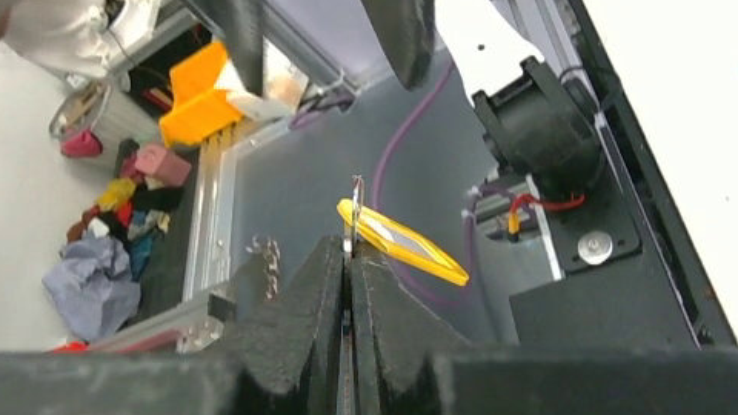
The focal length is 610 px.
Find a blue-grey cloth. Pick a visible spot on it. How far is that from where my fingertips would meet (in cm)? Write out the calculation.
Where the fingertips would meet: at (346, 252), depth ≈ 14.9 cm
Blue-grey cloth: at (93, 289), depth ≈ 223.7 cm
Forward = object depth - fingertip depth = 223.7 - 14.9 = 208.8 cm
Right of the fingertips ≈ -98.1 cm
Down from the fingertips ≈ 40.3 cm
Distance = √(forward² + right² + down²) = √(208.8² + (-98.1)² + 40.3²) = 234.2 cm
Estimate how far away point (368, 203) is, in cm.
72.0
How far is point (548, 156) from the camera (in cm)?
47.4
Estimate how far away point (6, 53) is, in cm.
259.5
